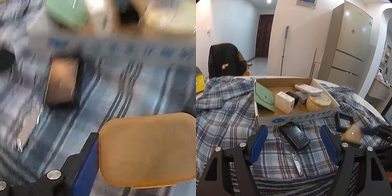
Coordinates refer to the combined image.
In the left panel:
Range to the surface at 110,133 (m)? Answer: 0.111
How much deeper does the surface at 108,81 sit in the image than the surface at 107,178 (m)? Answer: 0.098
Camera distance of the amber block at pixel 151,149 (m)? Answer: 0.100
Which has more distance from the camera: the surface at 14,68 or the box at pixel 137,54? Answer: surface at 14,68
Which is nearer in depth, the surface at 116,72 or the surface at 178,173? Answer: surface at 178,173
